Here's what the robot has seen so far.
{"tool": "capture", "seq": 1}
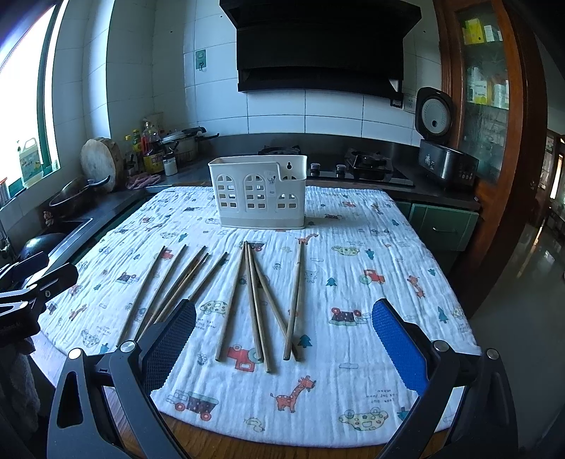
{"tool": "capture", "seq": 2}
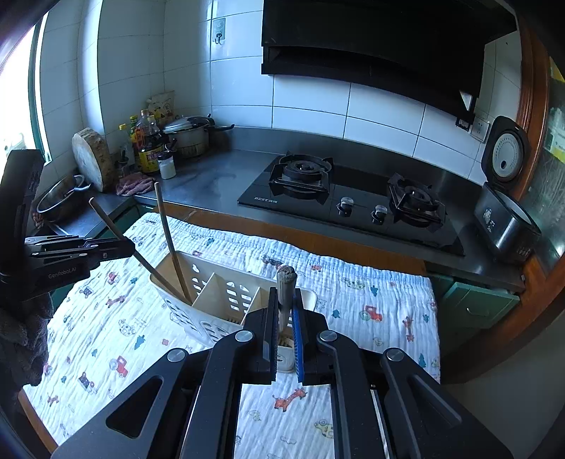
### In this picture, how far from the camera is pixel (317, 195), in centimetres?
69.8 cm

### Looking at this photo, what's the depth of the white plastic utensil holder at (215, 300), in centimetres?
28.0 cm

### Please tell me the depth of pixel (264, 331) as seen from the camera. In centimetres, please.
8.5 cm

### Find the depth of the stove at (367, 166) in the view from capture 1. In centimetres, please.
91.0 cm

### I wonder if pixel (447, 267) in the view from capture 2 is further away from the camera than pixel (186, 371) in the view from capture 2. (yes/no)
Yes

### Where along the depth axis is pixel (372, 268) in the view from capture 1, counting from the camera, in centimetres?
34.3 cm

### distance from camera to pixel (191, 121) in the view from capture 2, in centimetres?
80.6 cm

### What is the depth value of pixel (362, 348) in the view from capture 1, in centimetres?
22.3 cm

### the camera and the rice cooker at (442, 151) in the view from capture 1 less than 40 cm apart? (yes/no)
No

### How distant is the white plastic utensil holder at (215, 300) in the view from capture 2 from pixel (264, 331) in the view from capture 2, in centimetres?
21.7 cm

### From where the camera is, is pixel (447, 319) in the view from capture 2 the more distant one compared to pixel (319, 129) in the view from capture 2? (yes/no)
No

